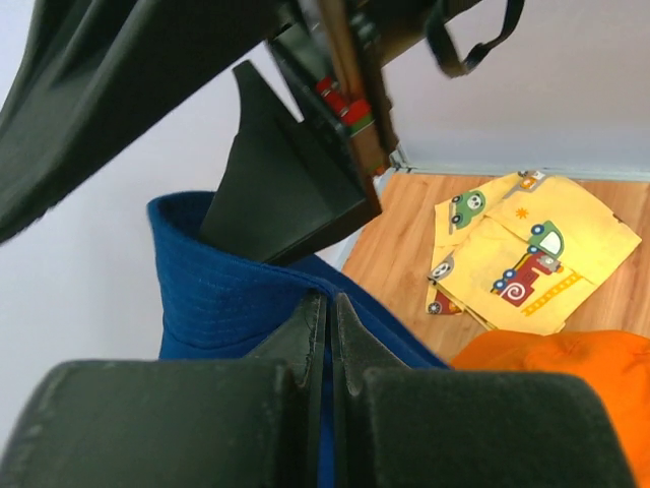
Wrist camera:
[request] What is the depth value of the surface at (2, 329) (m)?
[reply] Around 0.390 meters
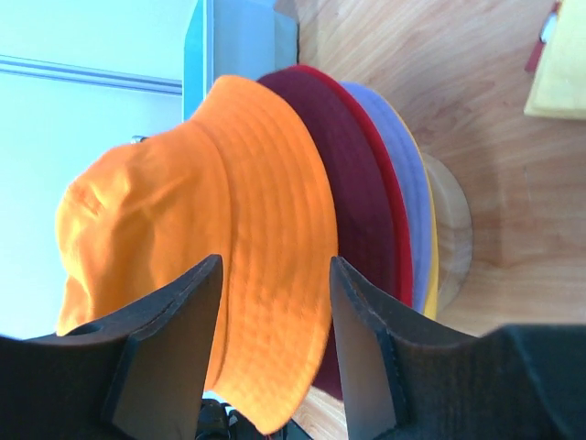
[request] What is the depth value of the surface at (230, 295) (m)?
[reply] Around 0.179 meters
